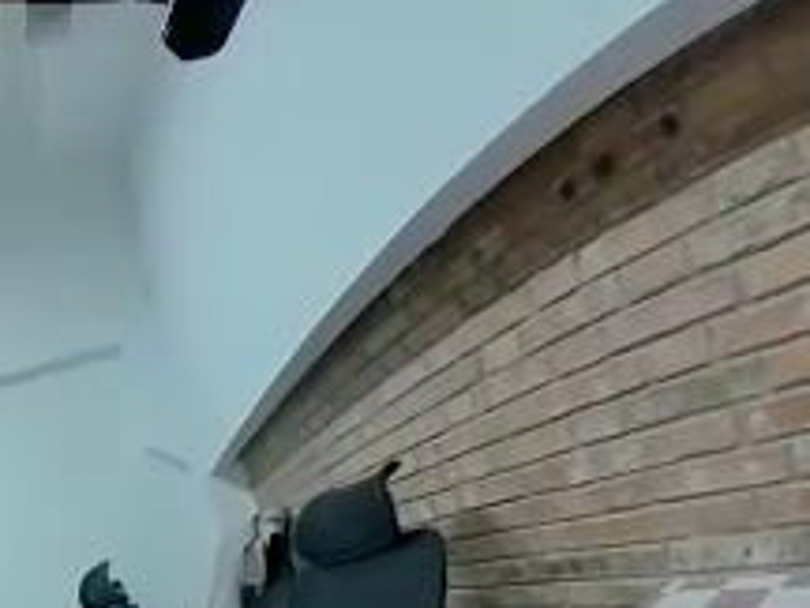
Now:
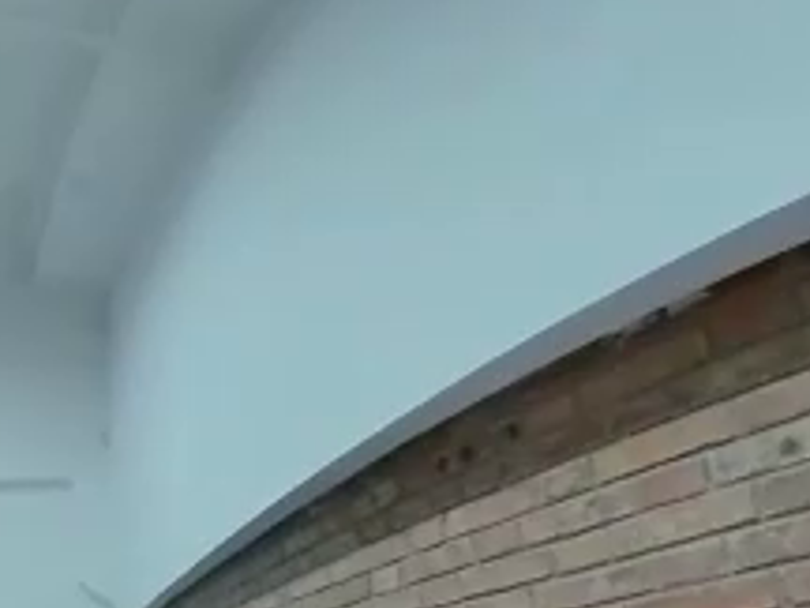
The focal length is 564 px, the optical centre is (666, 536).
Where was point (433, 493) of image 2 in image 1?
[558, 229]
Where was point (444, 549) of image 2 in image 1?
[579, 297]
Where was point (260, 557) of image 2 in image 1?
[339, 367]
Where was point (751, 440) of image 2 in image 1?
out of view
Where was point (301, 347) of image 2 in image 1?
[366, 82]
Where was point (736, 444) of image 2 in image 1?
out of view
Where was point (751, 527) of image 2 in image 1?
out of view
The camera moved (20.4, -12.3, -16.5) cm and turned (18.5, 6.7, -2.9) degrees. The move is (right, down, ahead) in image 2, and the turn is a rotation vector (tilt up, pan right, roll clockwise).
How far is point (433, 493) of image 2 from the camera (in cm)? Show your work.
Same point in image 1: (558, 229)
Lens distortion: too large to triangulate
Depth ≈ 104.9 cm
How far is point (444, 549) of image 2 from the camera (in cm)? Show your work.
Same point in image 1: (579, 297)
Lens distortion: too large to triangulate
Depth ≈ 104.0 cm
